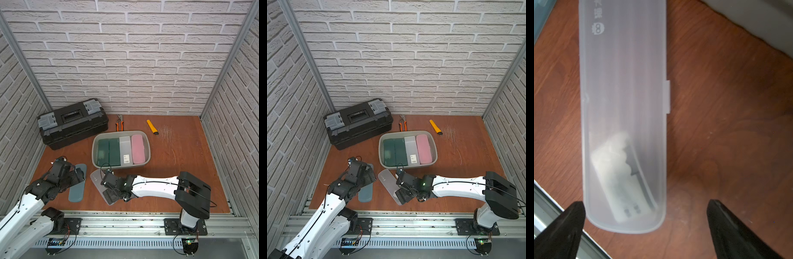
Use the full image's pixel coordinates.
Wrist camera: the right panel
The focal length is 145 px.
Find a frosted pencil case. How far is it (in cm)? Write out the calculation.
Location: (623, 112)
Edge pixels: (581, 117), (666, 115)
Span in pixels = √((666 - 581)² + (117 - 115)²) = 85 px
Physical span ≈ 7.6 cm
Distance = focal length × physical span / span in pixels = 145 × 7.6 / 85 = 13.0 cm
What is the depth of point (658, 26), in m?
0.119
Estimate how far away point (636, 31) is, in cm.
12.2
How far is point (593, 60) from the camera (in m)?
0.129
